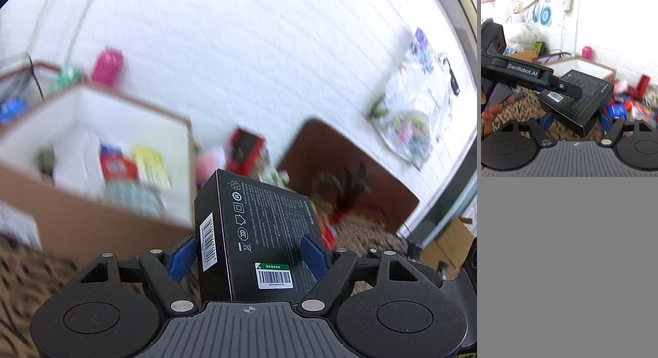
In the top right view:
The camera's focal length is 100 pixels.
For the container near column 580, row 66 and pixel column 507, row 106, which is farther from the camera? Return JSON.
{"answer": "container near column 580, row 66"}
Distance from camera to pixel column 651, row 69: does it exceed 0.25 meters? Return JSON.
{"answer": true}
